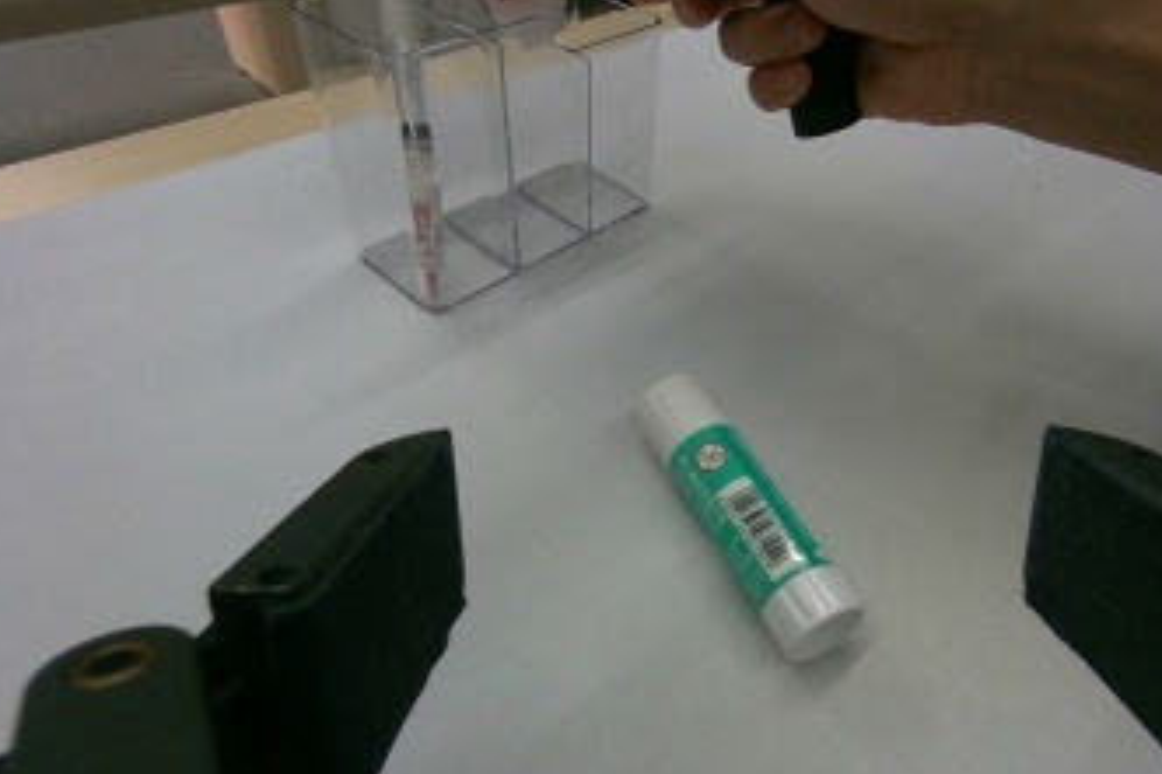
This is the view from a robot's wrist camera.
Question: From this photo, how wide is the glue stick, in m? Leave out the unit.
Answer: 0.022

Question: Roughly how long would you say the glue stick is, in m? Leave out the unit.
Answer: 0.098

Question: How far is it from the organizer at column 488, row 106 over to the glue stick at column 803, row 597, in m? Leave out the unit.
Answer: 0.197

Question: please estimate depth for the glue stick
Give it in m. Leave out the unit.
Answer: 0.198

